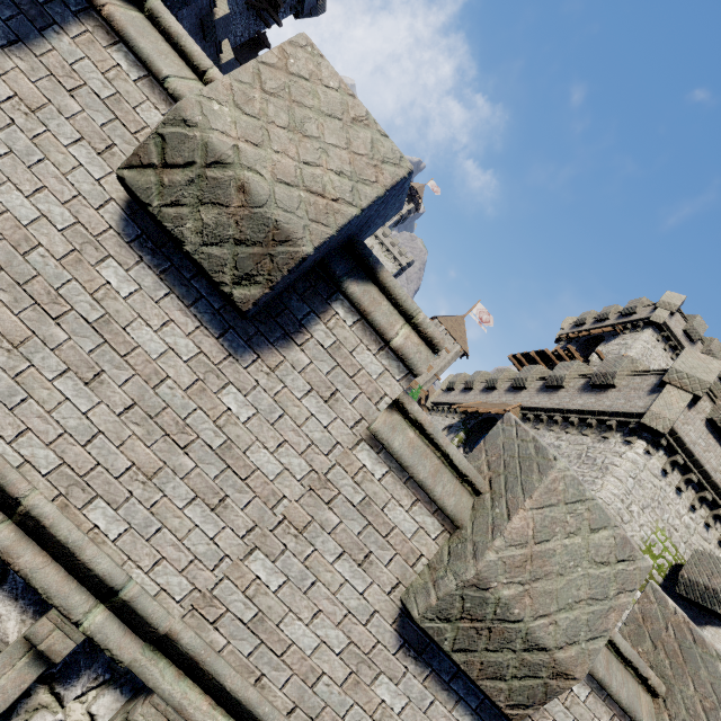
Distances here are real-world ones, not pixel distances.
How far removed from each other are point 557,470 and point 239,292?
2.97 m

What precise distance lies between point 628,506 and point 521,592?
1439 cm

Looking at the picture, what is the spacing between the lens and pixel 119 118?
2.87 m

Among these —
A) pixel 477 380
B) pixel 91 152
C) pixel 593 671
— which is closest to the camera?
pixel 91 152

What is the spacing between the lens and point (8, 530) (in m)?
2.55

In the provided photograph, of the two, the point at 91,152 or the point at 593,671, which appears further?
the point at 593,671

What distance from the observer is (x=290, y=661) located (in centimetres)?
287

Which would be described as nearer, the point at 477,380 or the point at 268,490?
the point at 268,490

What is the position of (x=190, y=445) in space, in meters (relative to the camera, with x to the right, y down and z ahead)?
(-1.31, 0.66, 2.79)

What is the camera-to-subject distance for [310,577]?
9.72 ft

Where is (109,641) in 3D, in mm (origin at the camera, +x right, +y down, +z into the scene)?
(-1812, 2031, 2605)

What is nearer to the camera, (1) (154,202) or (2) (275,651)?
(1) (154,202)

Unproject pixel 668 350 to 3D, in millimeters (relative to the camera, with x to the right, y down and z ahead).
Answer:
(24986, -777, 29234)

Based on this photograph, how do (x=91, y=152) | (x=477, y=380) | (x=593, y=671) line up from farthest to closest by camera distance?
(x=477, y=380), (x=593, y=671), (x=91, y=152)

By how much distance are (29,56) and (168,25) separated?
1.08 m

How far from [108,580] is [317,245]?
280 cm

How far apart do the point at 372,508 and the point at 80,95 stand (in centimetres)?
408

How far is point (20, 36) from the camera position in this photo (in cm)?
274

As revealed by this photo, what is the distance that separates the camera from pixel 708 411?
14.6 m

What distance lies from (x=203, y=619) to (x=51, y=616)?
3.39ft

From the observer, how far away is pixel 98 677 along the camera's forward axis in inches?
116

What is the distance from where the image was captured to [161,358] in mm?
2793

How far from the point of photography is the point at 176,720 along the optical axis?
2.73 metres
